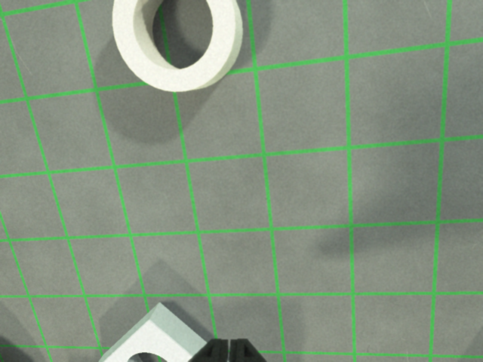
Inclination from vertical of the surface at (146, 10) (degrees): 0 deg
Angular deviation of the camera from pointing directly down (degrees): 20 deg
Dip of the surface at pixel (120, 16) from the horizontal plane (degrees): 0 deg
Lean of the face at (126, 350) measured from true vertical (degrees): 90 deg
